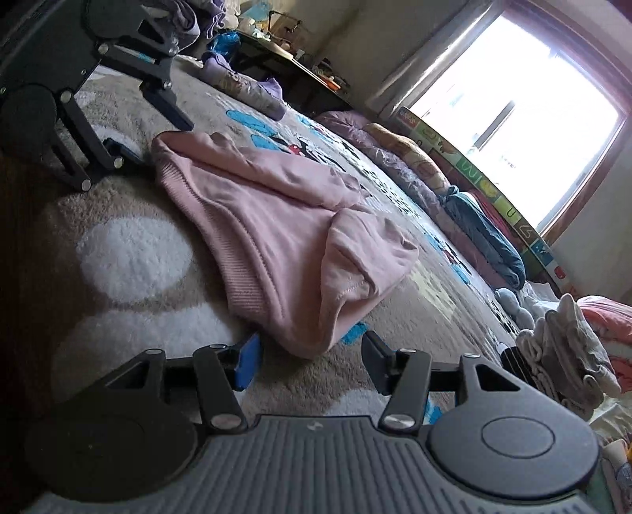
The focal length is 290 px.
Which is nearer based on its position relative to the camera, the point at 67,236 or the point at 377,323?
the point at 67,236

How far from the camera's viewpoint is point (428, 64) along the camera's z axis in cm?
146.3

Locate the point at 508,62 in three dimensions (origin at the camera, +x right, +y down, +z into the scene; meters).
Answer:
(1.371, -1.418, 1.322)

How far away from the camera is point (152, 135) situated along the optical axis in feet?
0.683

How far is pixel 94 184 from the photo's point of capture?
0.137 metres

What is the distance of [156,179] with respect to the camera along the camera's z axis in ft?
0.559

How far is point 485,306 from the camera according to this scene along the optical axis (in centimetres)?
63.5

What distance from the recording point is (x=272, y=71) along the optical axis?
1850 mm

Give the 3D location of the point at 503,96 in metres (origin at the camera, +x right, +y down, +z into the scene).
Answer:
(1.281, -1.136, 1.419)

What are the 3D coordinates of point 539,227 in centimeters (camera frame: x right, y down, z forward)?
(144.0, -24.5, 144.3)

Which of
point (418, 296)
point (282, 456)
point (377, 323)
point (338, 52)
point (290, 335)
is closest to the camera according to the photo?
point (282, 456)

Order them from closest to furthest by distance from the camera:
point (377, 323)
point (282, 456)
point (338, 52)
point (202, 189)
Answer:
point (282, 456) → point (202, 189) → point (377, 323) → point (338, 52)

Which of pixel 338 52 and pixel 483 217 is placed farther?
pixel 338 52

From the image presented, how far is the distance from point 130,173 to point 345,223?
18.8 centimetres

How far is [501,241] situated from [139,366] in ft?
4.759

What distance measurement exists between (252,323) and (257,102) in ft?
1.789

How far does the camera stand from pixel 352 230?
0.267 metres

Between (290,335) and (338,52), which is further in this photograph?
(338,52)

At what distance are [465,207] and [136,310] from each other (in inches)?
54.59

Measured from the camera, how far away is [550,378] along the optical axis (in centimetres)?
33.8

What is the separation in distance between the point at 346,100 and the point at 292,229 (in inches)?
76.96

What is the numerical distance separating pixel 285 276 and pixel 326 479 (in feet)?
0.481

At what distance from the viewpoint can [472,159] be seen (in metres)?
1.610
